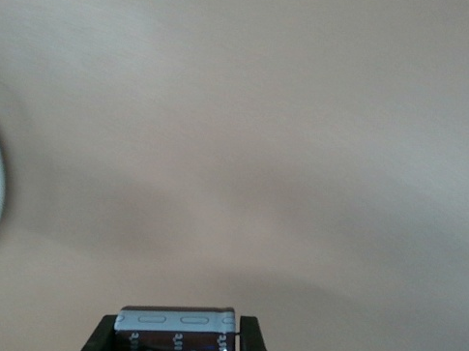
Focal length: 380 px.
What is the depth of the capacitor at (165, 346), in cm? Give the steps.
Actual size ≈ 4.5 cm
Opposite edges: (114, 346), (234, 347)
Apparent size = √((234 - 114)² + (347 - 346)²) = 120 px
Depth = focal length · actual size / apparent size = 380 · 4.5 / 120 = 14.2 cm
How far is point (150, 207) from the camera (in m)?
0.24
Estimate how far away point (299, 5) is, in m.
0.20
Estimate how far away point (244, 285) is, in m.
0.25
